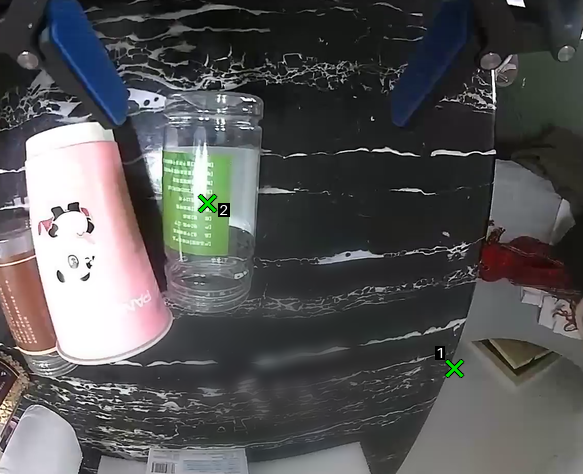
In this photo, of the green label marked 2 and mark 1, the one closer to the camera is the green label marked 2.
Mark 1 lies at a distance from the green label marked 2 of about 0.879 m.
